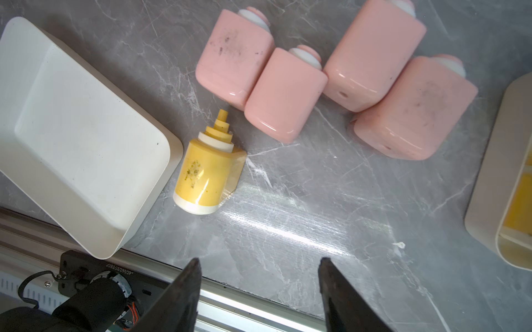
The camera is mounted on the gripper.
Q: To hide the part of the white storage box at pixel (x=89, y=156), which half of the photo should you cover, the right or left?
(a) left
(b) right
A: a
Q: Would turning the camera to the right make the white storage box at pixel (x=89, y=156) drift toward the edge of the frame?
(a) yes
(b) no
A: a
